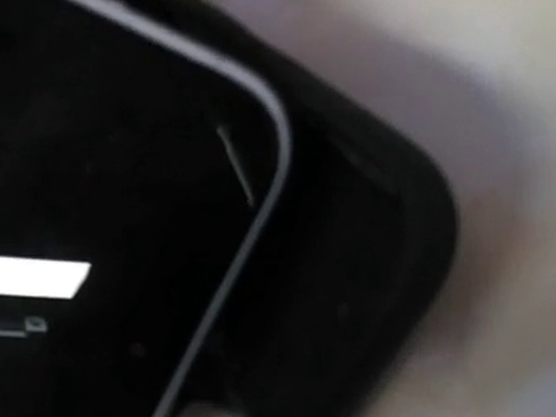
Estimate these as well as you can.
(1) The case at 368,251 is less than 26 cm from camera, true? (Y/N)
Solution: Y
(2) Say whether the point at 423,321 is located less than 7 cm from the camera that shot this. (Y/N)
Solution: N
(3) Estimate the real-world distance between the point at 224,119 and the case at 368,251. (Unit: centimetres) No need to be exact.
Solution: Approximately 3 cm.
